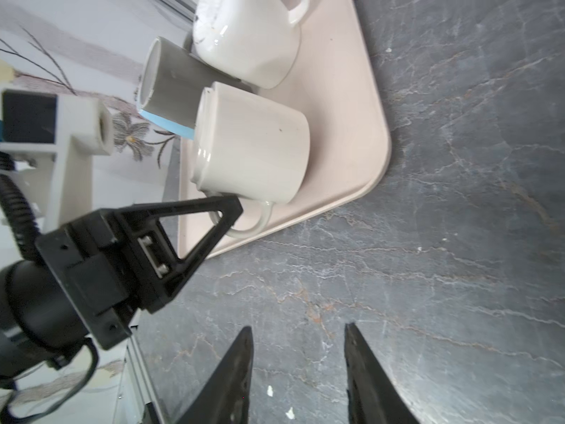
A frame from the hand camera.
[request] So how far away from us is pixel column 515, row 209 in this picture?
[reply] 11.7 cm
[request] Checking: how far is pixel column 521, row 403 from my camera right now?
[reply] 11.0 cm
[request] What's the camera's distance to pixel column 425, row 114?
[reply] 15.6 cm
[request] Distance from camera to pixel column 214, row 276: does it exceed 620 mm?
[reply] no
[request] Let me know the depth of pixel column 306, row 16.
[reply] 25.8 cm
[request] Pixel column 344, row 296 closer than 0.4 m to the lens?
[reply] yes
